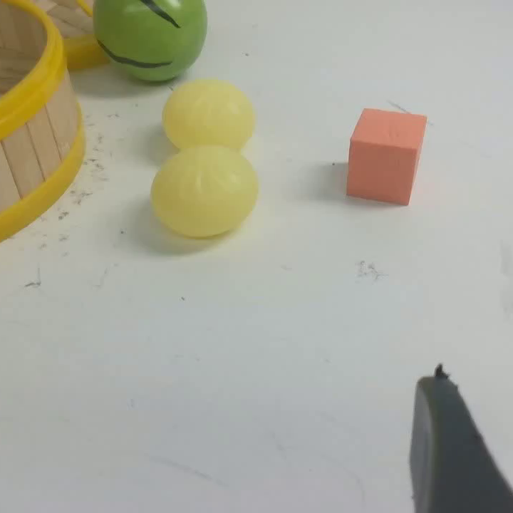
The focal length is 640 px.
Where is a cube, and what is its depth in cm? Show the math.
Position in the image: (385, 147)
Endpoints: (376, 199), (392, 112)
Size in pixels = √((392 − 376)² + (199 − 112)²) = 88 px
Real size ≈ 4.8 cm
Depth = focal length × real size ÷ size in pixels = 640 × 4.8 ÷ 88 = 34.9 cm
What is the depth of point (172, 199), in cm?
32.1
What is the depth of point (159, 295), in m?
0.314
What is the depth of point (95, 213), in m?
0.362
